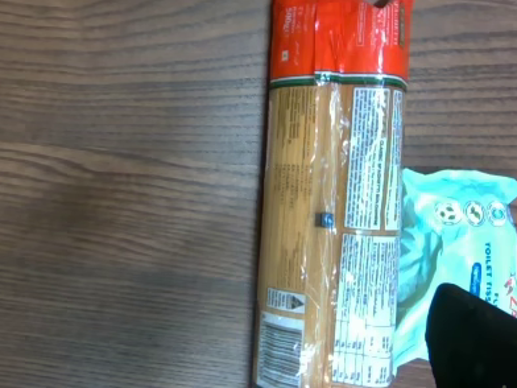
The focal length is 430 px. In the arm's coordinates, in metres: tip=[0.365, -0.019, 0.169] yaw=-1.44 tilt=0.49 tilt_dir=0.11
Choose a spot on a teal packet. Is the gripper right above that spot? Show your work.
Teal packet: at (459, 247)
Spot straight below the gripper: (192, 218)
Error right in the image ≈ 0.153 m
Error up in the image ≈ -0.013 m
Image right, in the arm's axes = (cos(yaw), sin(yaw)) = (cos(-1.44), sin(-1.44)) = (0.130, -0.991)
Image up, in the arm's axes = (-sin(yaw), cos(yaw)) = (0.991, 0.130)
Move = error right × image right + error up × image up = 0.153 × (0.130, -0.991) + (-0.013) × (0.991, 0.130) = (0.007, -0.153) m
New position = tip + move = (0.365, -0.019) + (0.007, -0.153) = (0.372, -0.172) m
Distance to move = √(0.007² + (-0.153)²) = 0.153 m
Lined up (within 0.02 m)? 0.153 ≥ 0.02, so no
